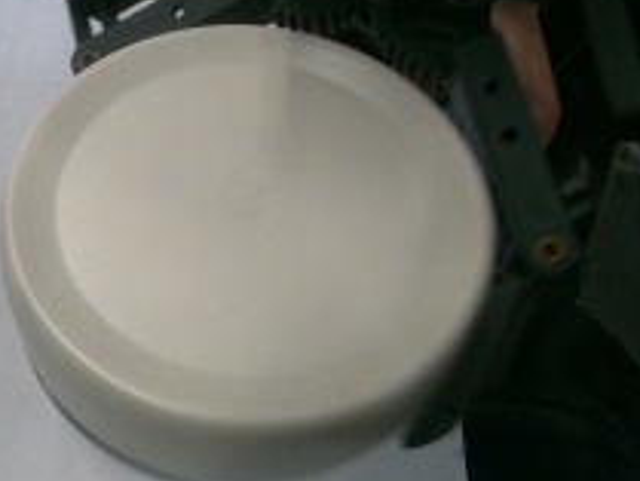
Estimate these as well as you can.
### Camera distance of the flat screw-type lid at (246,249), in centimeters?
~12.0 cm

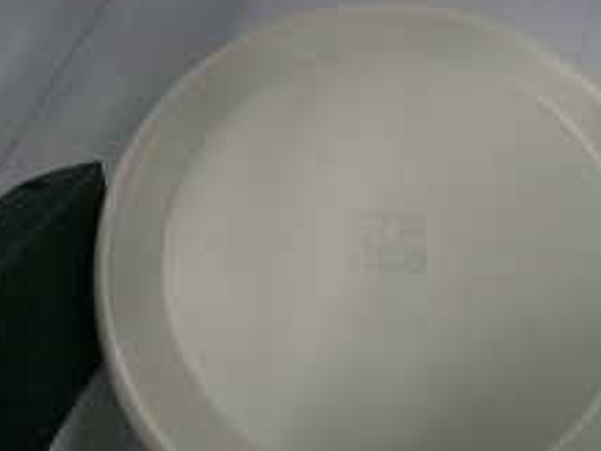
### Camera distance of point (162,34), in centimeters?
~12.1 cm

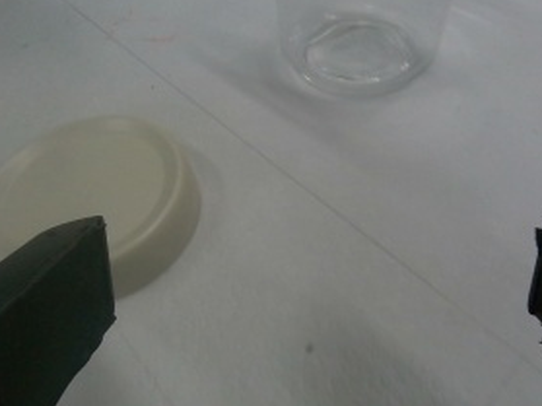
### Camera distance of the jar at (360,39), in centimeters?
~24.7 cm

